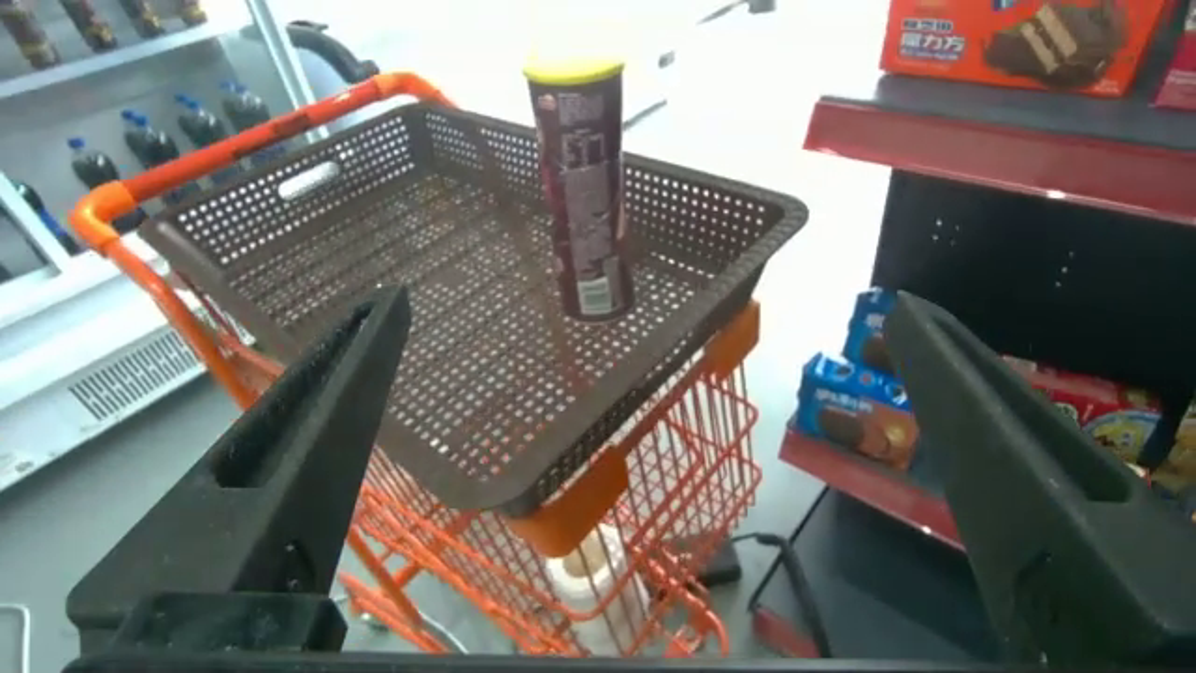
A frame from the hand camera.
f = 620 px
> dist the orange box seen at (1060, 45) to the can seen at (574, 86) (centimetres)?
The Euclidean distance from the orange box seen at (1060, 45) to the can seen at (574, 86) measures 36.8 centimetres.
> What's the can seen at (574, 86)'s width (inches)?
For the can seen at (574, 86), the width is 2.2 inches.
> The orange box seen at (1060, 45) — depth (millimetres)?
From the viewpoint of this photo, the orange box seen at (1060, 45) is 452 millimetres away.
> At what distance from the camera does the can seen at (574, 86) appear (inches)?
The estimated depth of the can seen at (574, 86) from the camera is 14.8 inches.
